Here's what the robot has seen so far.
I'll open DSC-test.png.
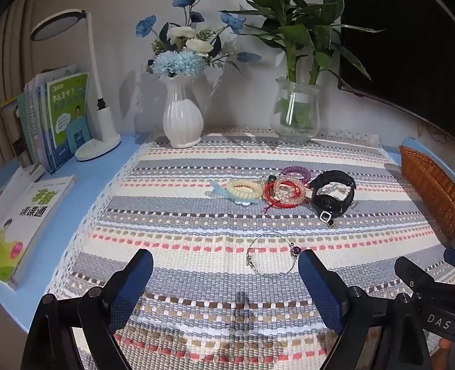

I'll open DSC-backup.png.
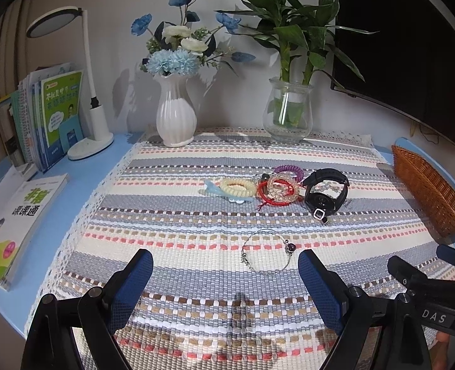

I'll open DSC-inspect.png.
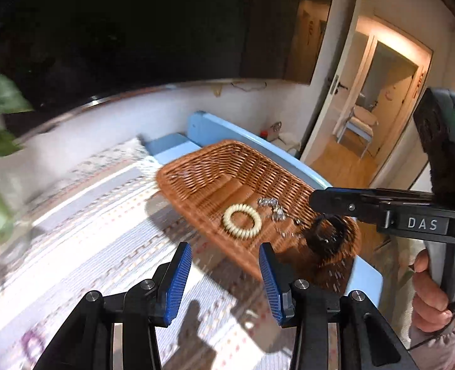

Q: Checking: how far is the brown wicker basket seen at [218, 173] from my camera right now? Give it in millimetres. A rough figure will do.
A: ~359mm
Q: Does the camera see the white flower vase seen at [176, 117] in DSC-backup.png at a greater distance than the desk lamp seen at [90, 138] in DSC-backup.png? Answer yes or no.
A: No
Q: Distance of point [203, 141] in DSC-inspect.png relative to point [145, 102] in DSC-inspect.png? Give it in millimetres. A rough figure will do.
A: ~160mm
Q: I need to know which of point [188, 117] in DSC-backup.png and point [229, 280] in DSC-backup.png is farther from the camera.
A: Point [188, 117] in DSC-backup.png
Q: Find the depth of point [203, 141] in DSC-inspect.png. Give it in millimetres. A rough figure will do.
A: ~439mm
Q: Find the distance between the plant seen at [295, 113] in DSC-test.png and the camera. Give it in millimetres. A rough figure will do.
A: ~412mm
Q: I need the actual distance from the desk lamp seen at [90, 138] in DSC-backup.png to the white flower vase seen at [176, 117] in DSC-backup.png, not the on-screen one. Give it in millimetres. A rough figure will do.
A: ~342mm
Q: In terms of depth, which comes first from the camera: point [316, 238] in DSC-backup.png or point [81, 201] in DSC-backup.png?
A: Point [316, 238] in DSC-backup.png
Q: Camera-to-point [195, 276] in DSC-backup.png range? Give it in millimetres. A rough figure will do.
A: ~183mm
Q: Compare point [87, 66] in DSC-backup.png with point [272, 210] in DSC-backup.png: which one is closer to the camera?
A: Point [272, 210] in DSC-backup.png
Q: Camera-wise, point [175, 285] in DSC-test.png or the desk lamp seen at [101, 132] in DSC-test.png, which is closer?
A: Point [175, 285] in DSC-test.png
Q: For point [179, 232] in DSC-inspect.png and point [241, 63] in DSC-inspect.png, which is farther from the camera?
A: Point [241, 63] in DSC-inspect.png
